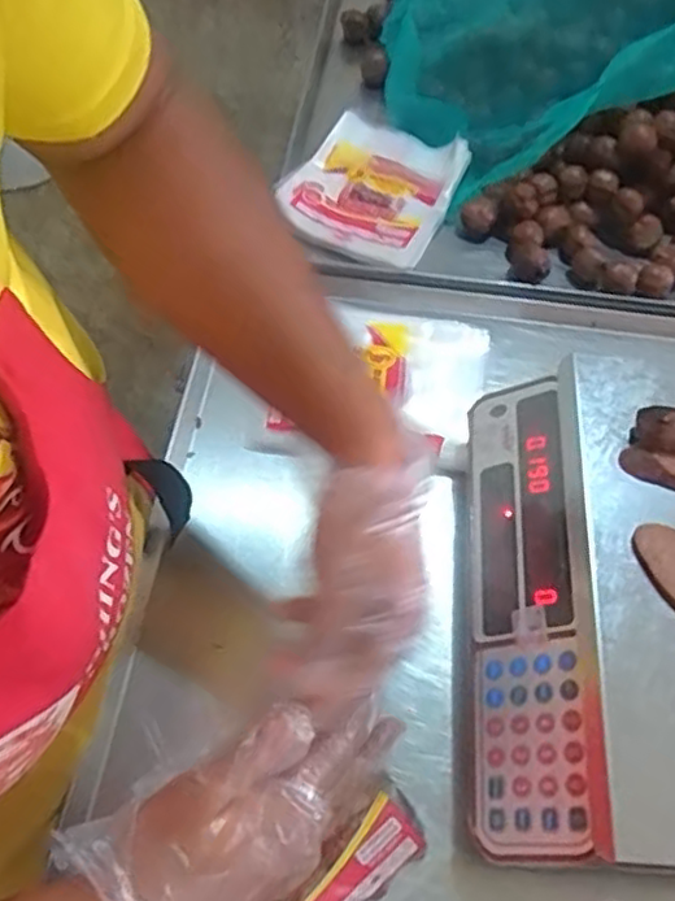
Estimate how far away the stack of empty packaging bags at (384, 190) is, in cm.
82.3
